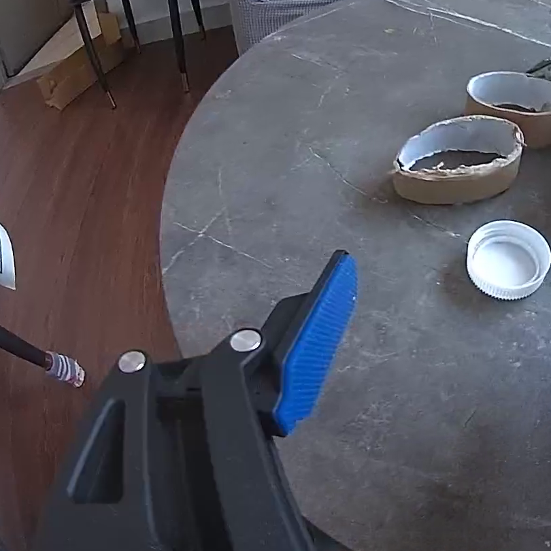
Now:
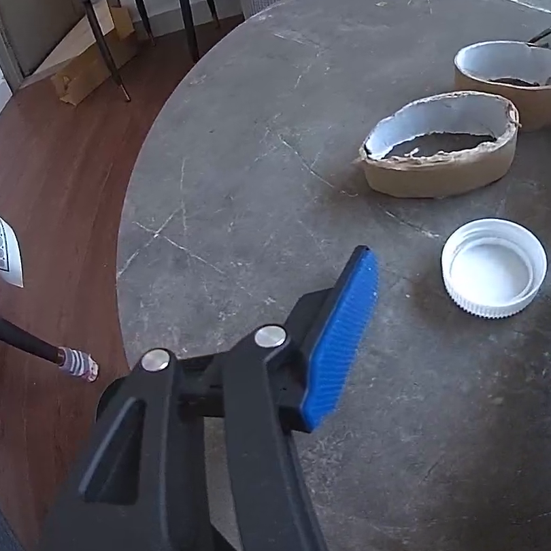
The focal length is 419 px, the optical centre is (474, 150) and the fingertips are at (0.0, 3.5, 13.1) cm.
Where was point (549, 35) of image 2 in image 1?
[546, 68]
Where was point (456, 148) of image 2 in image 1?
[474, 163]
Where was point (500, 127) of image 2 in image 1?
[508, 146]
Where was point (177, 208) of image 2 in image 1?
[219, 211]
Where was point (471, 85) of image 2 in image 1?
[482, 110]
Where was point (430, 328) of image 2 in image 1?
[459, 308]
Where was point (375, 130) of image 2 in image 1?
[405, 147]
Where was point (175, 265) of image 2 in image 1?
[223, 262]
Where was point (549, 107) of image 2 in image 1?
[546, 129]
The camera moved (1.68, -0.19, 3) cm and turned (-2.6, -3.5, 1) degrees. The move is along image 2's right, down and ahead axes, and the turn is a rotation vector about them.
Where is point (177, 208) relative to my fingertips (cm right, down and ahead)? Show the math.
Match in image 1: (219, 211)
Lens distortion: too large to triangulate
Estimated depth ≈ 13.5 cm
Right of the camera ≈ -11.8 cm
Down from the camera ≈ 2.3 cm
From the fingertips = (right, down, depth) − fingertips = (-11.8, 2.3, 13.5) − (0.0, 3.5, 13.1) = (-11.8, -1.2, 0.4) cm
If I closed now, would that point be between the fingertips? no
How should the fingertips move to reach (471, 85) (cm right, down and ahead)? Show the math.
Match in image 1: (482, 110)
Lens distortion: small
With the camera's turn undone = (482, 110) rotated by (2.6, 3.5, -1) degrees = (507, 90)
Parallax in x = 507 − 471 = 36 px
Pixels from centre = 507 − 474 = 33 px
Depth = (focal length × move right − pixels from centre × move ahead) / parallax = (419 × 1.68 − 33 × 3) / 36 = (703.92 − 99) / 36 = 604.92 / 36 = 16.8 cm
Right of the camera = (x − centre x) × depth / focal length = (471 − 474) × 16.8 / 419 = -0.1 cm
Down from the camera = (y − centre y) × depth / focal length = (85 − 150) × 16.8 / 419 = -2.6 cm
From the fingertips = (right, down, depth) − fingertips = (-0.1, -2.6, 16.8) − (0.0, 3.5, 13.1) = (-0.1, -6.1, 3.7) cm
If I closed now, would that point be between the fingertips? no
